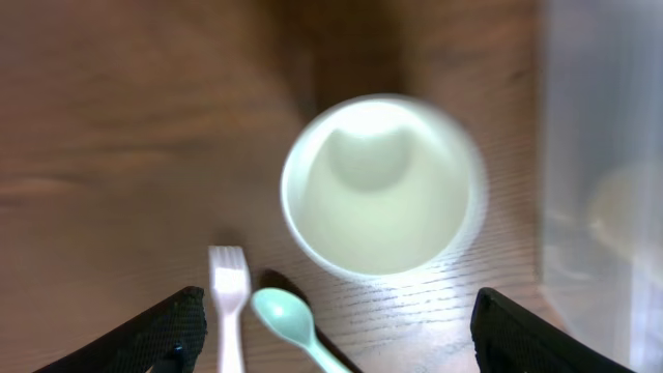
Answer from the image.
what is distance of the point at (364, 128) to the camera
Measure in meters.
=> 0.20 meters or so.
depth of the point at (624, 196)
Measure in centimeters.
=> Approximately 20 centimeters.
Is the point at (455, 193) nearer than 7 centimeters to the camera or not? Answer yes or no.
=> No.
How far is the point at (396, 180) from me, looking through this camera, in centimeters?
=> 20 centimeters or so.
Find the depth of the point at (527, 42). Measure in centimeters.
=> Around 18 centimeters.
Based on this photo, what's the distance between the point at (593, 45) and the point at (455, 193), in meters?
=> Estimated: 0.12 meters.
